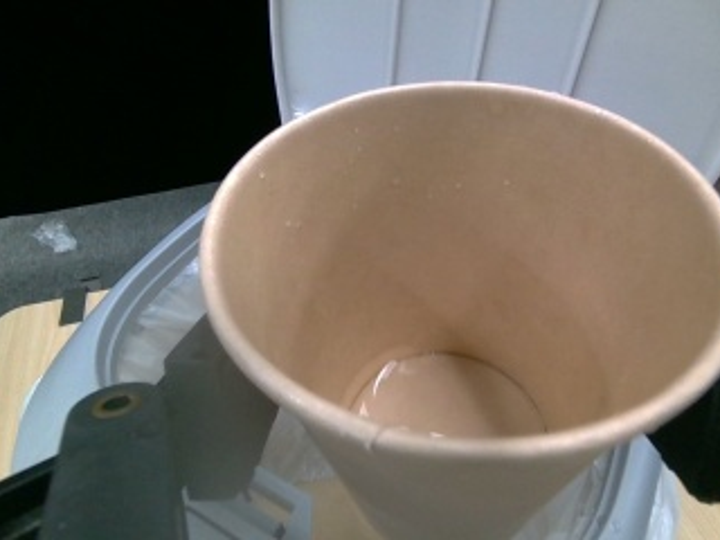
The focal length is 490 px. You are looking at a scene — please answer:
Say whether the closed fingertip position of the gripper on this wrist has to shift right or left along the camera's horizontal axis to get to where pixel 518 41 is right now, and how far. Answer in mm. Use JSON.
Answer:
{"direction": "right", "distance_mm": 33}

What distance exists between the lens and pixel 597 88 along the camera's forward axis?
0.489 ft

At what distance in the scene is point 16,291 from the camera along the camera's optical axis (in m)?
1.406

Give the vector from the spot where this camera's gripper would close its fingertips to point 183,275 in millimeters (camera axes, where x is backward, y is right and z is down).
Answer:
(-91, -89, -4)

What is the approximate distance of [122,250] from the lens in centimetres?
149.8

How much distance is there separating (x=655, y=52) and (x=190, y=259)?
18.0cm

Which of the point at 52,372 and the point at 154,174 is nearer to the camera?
the point at 52,372

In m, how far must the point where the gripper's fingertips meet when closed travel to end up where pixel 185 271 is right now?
0.127

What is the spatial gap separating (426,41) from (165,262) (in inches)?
5.03

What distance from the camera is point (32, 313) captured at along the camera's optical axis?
502 mm

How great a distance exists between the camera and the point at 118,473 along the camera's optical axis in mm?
55

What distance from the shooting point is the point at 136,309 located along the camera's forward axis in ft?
0.609

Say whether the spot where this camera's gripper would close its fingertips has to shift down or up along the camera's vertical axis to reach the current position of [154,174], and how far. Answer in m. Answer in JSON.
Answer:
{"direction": "up", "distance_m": 0.258}

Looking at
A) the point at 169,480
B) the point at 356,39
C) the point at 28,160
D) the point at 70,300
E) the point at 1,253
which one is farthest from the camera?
the point at 1,253

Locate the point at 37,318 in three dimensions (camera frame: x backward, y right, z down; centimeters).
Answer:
(-49.9, -31.1, 4.7)

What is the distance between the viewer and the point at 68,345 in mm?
169

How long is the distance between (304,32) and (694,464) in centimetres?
18.8

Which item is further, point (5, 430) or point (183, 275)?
point (5, 430)

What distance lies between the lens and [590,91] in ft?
0.493

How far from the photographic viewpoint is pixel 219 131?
1.272m

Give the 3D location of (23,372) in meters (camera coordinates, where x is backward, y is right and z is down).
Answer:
(-0.459, -0.297, 0.091)

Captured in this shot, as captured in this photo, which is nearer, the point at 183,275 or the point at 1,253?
the point at 183,275

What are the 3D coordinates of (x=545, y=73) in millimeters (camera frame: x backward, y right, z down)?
(-155, 61, -65)

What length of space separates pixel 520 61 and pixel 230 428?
0.144 meters

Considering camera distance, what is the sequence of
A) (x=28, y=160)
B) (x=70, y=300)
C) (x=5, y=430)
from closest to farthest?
(x=5, y=430) < (x=70, y=300) < (x=28, y=160)

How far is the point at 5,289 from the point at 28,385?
118.0 centimetres
